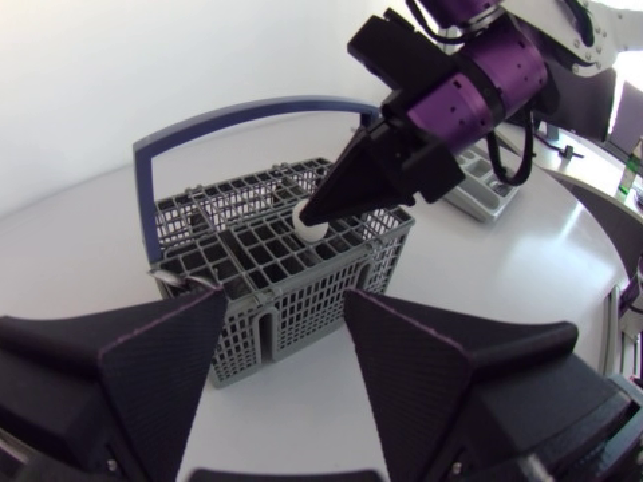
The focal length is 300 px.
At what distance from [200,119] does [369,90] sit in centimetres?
99.0

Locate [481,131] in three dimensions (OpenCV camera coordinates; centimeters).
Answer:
(10.0, -6.4, 15.9)

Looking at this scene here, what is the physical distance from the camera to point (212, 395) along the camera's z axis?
0.789 ft

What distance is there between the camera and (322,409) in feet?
0.810

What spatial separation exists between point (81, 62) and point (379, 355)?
0.639 meters

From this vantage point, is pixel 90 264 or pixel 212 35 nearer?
pixel 90 264

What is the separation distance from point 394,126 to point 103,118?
579 mm

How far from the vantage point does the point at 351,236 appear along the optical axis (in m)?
0.250

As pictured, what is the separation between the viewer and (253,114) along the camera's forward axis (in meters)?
0.186

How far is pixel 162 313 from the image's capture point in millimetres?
64

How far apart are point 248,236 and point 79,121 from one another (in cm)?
49.7

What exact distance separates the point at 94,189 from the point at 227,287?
47.4 cm

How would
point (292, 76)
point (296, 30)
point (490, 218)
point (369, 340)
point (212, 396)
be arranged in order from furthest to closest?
point (292, 76), point (296, 30), point (490, 218), point (212, 396), point (369, 340)

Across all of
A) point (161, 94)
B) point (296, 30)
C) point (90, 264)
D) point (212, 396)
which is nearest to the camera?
point (212, 396)

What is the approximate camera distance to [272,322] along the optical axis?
22.0 centimetres

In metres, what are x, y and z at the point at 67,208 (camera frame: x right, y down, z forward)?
(-0.457, -0.051, 0.407)

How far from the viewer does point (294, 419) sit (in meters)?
0.236

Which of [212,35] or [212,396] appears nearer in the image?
[212,396]

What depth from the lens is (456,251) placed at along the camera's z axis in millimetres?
434

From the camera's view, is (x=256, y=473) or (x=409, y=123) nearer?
(x=409, y=123)

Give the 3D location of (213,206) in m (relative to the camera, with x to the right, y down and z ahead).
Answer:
(-0.096, -0.030, 0.257)

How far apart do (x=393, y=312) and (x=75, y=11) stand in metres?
0.650

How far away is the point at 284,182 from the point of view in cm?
30.8
